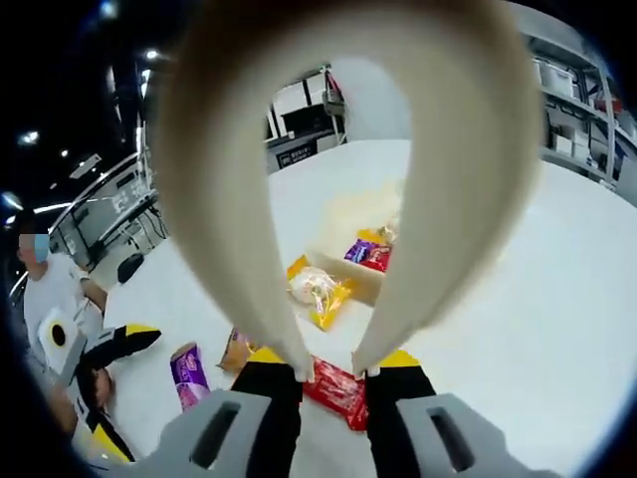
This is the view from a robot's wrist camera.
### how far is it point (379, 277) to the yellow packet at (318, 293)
54mm

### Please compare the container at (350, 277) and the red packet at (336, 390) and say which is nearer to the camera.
The red packet

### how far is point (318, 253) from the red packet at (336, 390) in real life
122mm

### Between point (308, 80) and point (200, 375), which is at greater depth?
Point (308, 80)

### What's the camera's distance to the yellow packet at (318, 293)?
178mm

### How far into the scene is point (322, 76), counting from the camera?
2500mm

